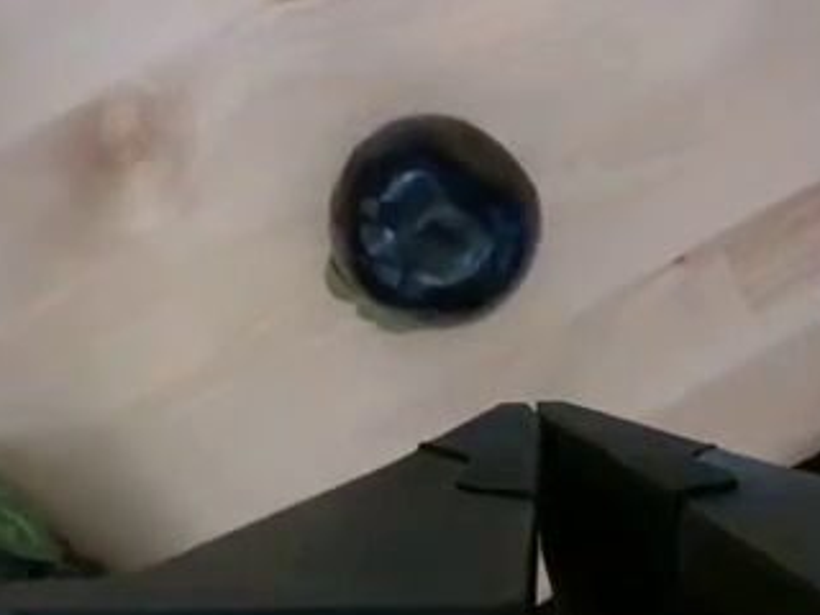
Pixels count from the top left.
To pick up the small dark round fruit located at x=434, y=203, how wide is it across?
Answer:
0.059 metres.
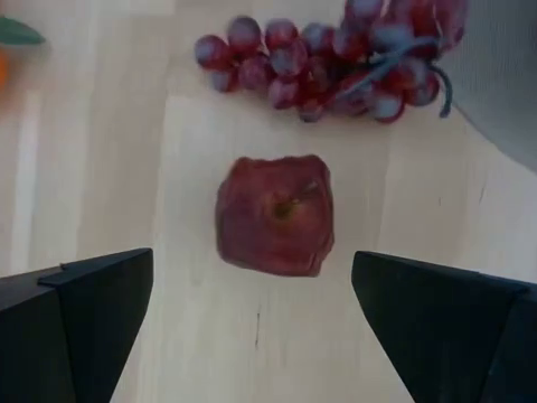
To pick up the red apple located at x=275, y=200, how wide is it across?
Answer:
0.050 metres.
